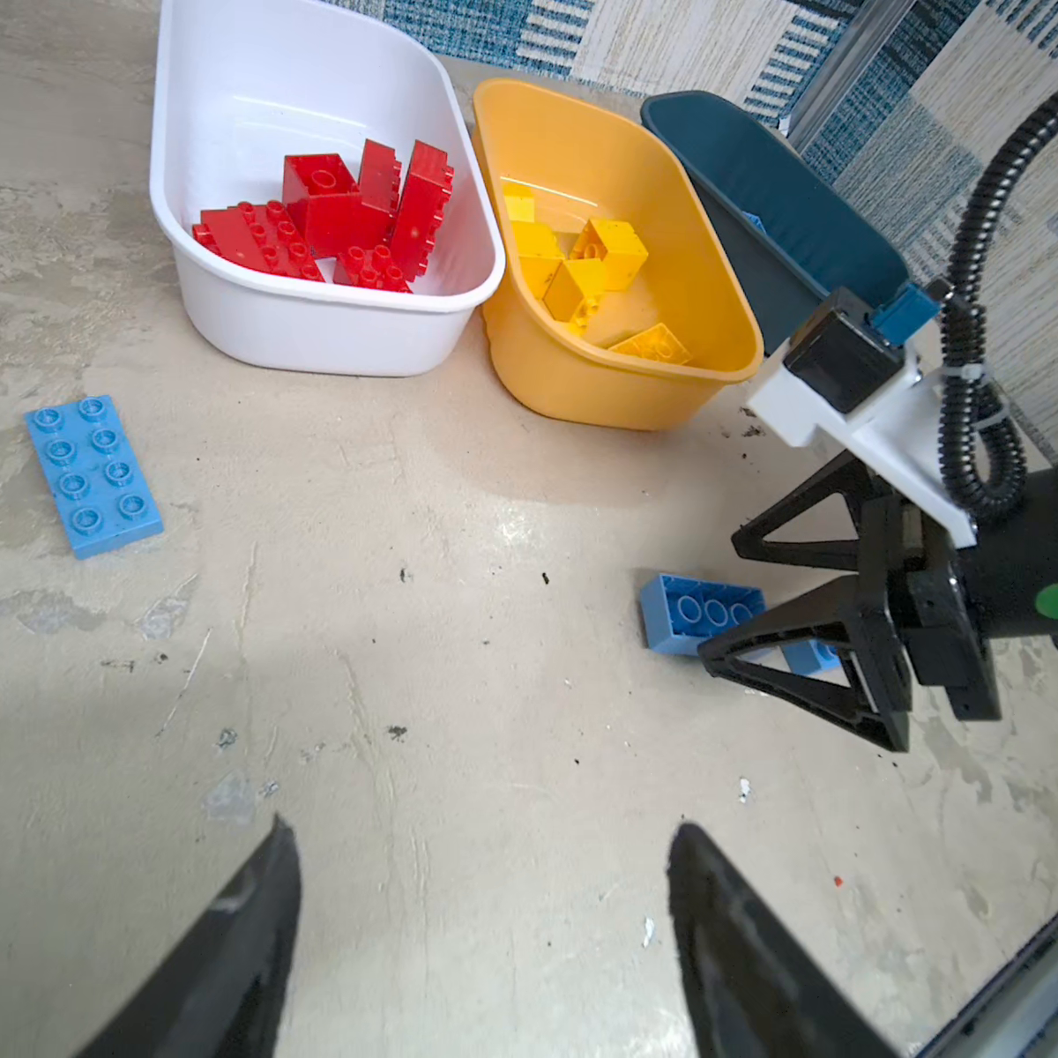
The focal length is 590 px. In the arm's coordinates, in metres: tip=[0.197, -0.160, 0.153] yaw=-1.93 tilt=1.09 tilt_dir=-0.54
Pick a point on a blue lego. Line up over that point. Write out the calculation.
Blue lego: pixel (108, 512)
Going straight down, the gripper lands at: (342, 898)
Gap right in the image ≈ -0.107 m
Gap up in the image ≈ 0.121 m
Image right, in the arm's axes = (cos(yaw), sin(yaw)) = (cos(-1.93), sin(-1.93)) = (-0.352, -0.936)
Image up, in the arm's axes = (-sin(yaw), cos(yaw)) = (0.936, -0.352)
Move = gap right · image right + gap up · image up = -0.107 · (-0.352, -0.936) + 0.121 · (0.936, -0.352) = (0.151, 0.058) m
Goal = tip + move = (0.197, -0.160) + (0.151, 0.058) = (0.348, -0.102) m
Distance to move = √(0.151² + 0.058²) = 0.162 m
Lined up already (within 0.02 m)? 0.162 ≥ 0.02, so no
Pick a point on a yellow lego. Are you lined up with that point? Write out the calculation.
Yellow lego: pixel (607, 240)
Going straight down, the gripper lands at: (342, 898)
Gap right in the image ≈ 0.133 m
Gap up in the image ≈ 0.364 m
Image right, in the arm's axes = (cos(yaw), sin(yaw)) = (cos(-1.93), sin(-1.93)) = (-0.352, -0.936)
Image up, in the arm's axes = (-sin(yaw), cos(yaw)) = (0.936, -0.352)
Move = gap right · image right + gap up · image up = 0.133 · (-0.352, -0.936) + 0.364 · (0.936, -0.352) = (0.294, -0.253) m
Goal = tip + move = (0.197, -0.160) + (0.294, -0.253) = (0.491, -0.413) m
Distance to move = √(0.294² + (-0.253)²) = 0.388 m
Lined up (within 0.02 m)? 0.388 ≥ 0.02, so no
